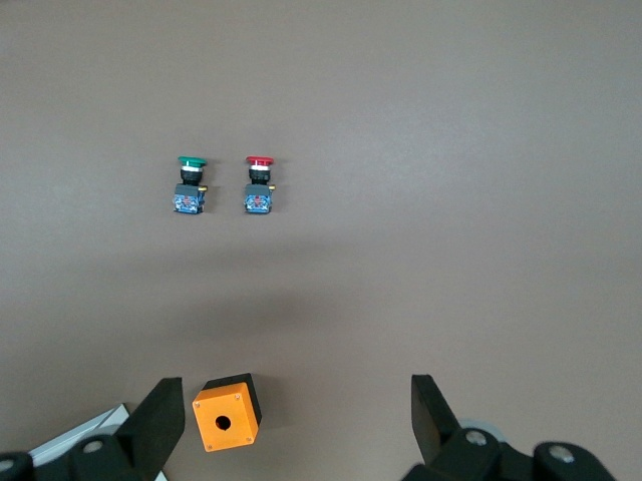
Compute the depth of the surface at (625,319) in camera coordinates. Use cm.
55.9
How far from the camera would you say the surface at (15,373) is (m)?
0.611
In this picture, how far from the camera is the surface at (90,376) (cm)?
60.6
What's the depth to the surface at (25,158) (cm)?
57.1
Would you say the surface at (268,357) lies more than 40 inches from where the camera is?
No
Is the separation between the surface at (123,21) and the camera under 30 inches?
Yes
